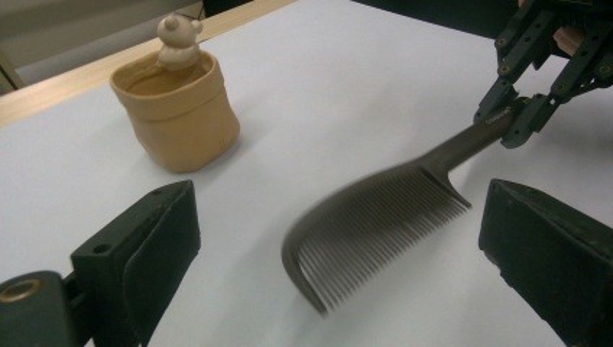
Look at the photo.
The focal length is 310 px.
the comb at (376, 217) range from camera ... 17.5 cm.
the little bear at (178, 39) range from camera ... 23.4 cm.
the counter at (324, 93) range from camera ... 35.2 cm.
the point at (65, 77) range from camera ... 39.3 cm.
the point at (177, 94) range from camera ... 21.1 cm.
the small tan pot at (178, 114) range from camera ... 22.0 cm.
